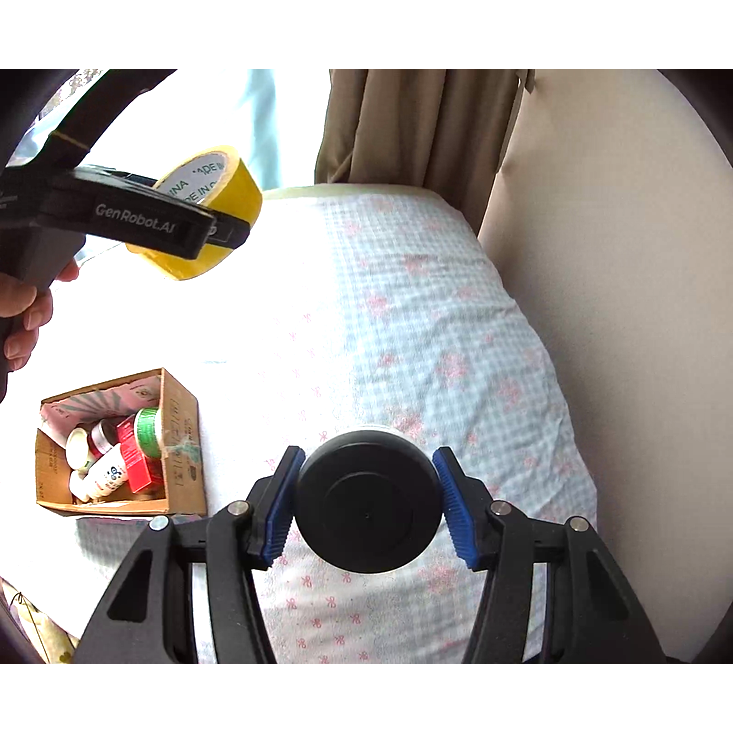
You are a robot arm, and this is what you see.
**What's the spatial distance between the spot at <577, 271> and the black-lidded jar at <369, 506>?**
A string stretched from the spot at <577, 271> to the black-lidded jar at <369, 506> would measure 0.632m.

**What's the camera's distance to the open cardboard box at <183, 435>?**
Along the camera's viewing axis, the open cardboard box at <183, 435> is 0.286m out.

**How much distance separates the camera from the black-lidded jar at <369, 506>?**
From where the picture was taken, the black-lidded jar at <369, 506> is about 0.085m away.

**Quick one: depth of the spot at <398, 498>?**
Looking through the camera, the spot at <398, 498> is about 0.085m away.

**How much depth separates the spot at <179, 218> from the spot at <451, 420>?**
The spot at <451, 420> sits deeper in the scene than the spot at <179, 218>, by 0.278m.

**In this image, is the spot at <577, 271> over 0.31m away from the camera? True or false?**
True

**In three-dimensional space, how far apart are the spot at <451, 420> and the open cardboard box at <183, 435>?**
The spot at <451, 420> and the open cardboard box at <183, 435> sit about 0.347m from each other.

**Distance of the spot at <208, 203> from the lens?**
In this image, the depth of the spot at <208, 203> is roughly 0.112m.

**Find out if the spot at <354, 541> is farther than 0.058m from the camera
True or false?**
True

